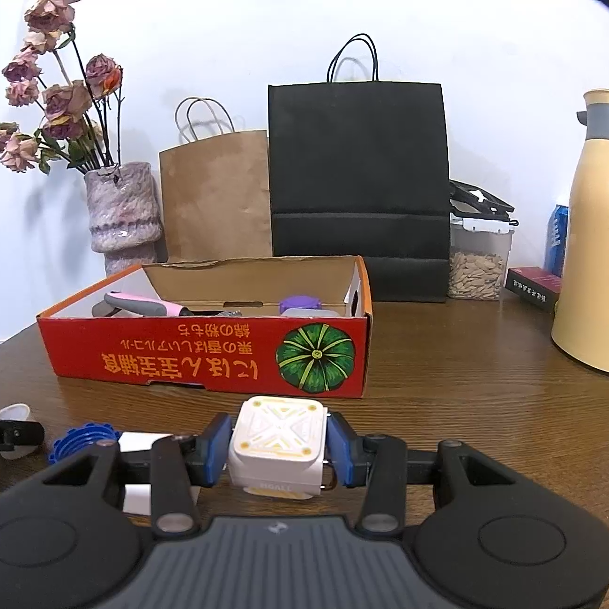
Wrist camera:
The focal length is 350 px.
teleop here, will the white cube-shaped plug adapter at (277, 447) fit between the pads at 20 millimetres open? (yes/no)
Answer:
no
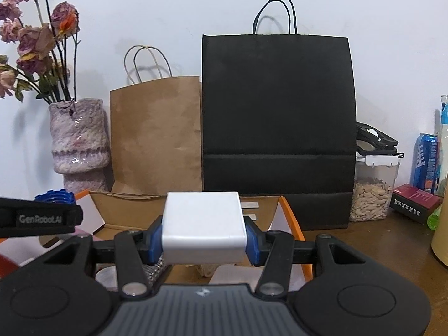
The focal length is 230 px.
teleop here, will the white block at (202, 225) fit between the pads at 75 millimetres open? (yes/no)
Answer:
yes
